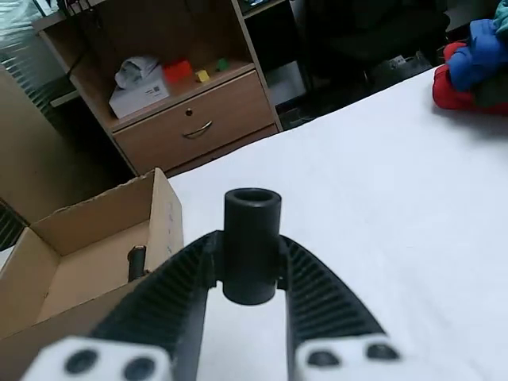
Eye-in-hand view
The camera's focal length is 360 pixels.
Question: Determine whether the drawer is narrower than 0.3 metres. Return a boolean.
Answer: true

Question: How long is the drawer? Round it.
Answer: approx. 0.50 metres

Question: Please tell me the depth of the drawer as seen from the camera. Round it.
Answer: approx. 1.18 metres

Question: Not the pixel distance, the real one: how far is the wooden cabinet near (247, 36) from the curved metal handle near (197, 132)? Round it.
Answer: approx. 0.34 metres

